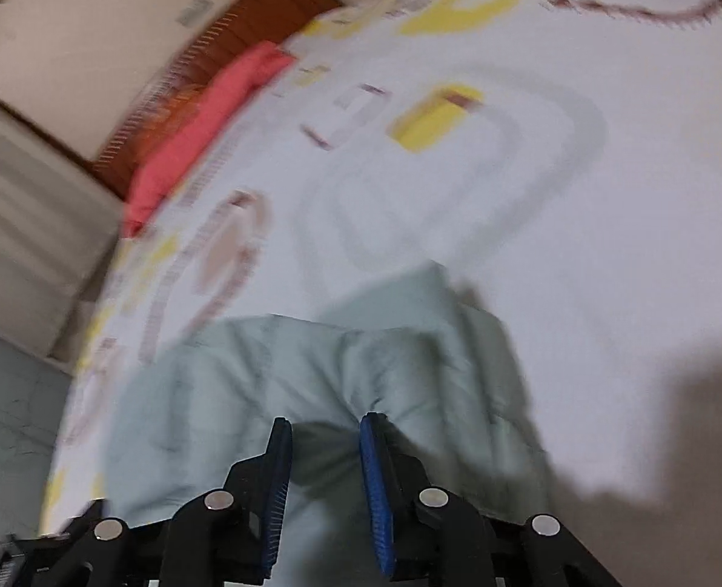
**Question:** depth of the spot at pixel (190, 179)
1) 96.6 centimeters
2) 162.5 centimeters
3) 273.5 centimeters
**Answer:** 1

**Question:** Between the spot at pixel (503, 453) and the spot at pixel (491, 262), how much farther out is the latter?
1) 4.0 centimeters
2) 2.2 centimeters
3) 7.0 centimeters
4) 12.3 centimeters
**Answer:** 3

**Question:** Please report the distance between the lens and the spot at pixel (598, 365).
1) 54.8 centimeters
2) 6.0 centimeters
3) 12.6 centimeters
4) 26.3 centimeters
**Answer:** 3

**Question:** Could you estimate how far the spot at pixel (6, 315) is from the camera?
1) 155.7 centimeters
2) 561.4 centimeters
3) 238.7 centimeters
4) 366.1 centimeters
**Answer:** 1

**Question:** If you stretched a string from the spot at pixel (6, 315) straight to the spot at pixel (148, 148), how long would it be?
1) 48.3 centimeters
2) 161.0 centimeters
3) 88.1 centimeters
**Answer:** 2

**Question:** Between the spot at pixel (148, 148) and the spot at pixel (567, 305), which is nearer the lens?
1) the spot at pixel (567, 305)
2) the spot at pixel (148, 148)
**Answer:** 1

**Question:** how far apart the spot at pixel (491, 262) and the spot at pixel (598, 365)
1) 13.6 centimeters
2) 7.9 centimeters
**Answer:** 2

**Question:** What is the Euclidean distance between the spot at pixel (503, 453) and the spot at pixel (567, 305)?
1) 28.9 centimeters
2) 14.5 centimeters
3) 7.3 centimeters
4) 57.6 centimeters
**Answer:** 3

